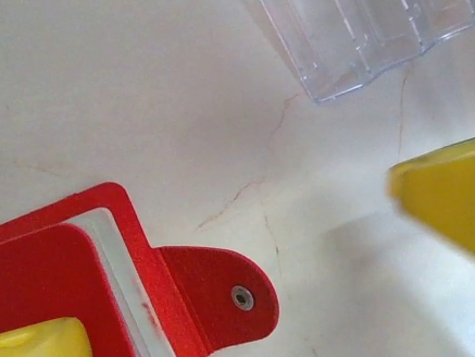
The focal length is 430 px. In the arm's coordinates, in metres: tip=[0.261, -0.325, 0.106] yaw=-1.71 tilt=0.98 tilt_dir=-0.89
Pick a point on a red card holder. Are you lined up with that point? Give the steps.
Red card holder: pixel (157, 310)
Spot straight below the gripper: (143, 315)
Offset right in the picture ≈ 0.005 m
Offset up in the picture ≈ 0.002 m
Picture right, in the arm's axes = (cos(yaw), sin(yaw)) = (cos(-1.71), sin(-1.71)) = (-0.139, -0.990)
Picture up, in the arm's axes = (-sin(yaw), cos(yaw)) = (0.990, -0.139)
Move = offset right × picture right + offset up × picture up = 0.005 × (-0.139, -0.990) + 0.002 × (0.990, -0.139) = (0.001, -0.005) m
New position = tip + move = (0.261, -0.325) + (0.001, -0.005) = (0.262, -0.330) m
Distance to move = √(0.001² + (-0.005)²) = 0.005 m
Lined up (within 0.02 m)? 0.005 < 0.02, so yes
